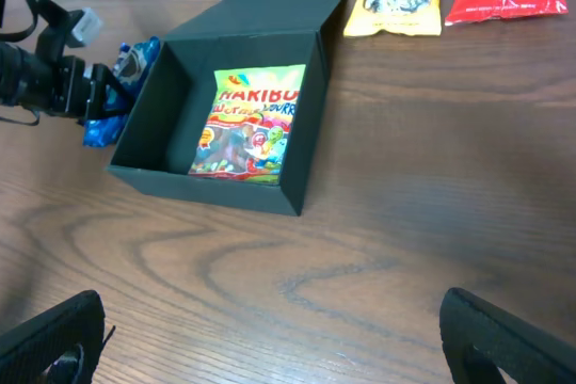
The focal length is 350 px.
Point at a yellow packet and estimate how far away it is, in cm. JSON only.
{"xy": [409, 17], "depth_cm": 40.9}
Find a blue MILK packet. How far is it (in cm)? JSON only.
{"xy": [136, 60], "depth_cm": 49.3}
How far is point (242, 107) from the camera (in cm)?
42.5
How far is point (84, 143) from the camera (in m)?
0.473
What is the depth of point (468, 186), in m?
0.330
